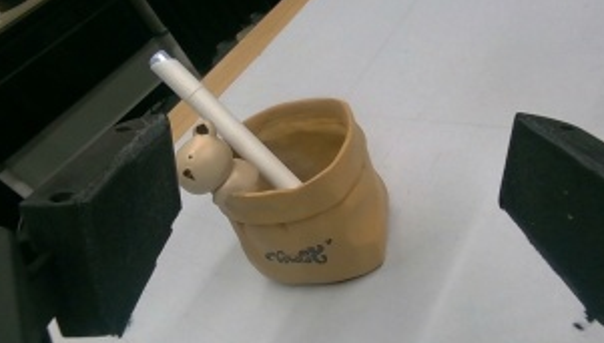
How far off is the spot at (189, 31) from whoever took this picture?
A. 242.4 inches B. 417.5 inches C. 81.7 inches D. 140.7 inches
C

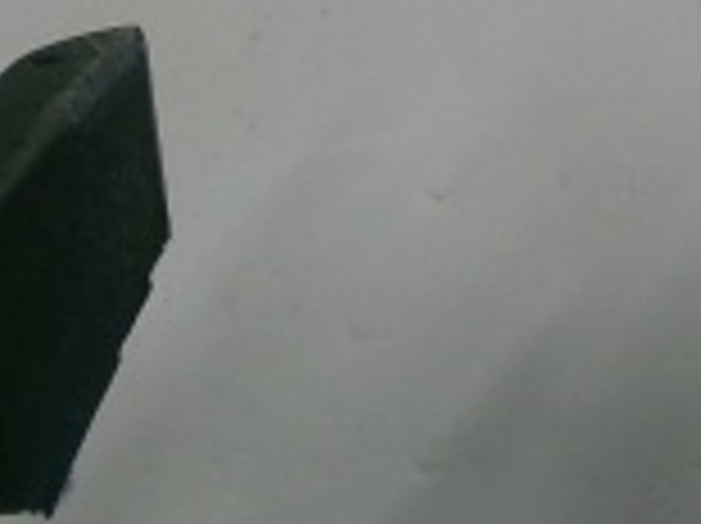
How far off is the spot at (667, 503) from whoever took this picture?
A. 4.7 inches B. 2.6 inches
A

